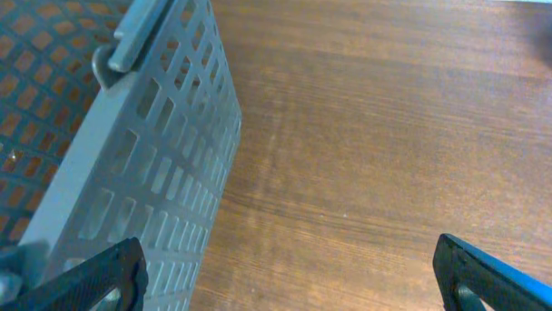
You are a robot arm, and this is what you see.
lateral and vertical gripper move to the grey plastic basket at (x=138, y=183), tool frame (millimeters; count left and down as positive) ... 97, 30
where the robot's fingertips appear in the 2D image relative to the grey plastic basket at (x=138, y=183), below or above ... below
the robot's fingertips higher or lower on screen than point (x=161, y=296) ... higher
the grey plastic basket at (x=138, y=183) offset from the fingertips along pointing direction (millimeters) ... 86
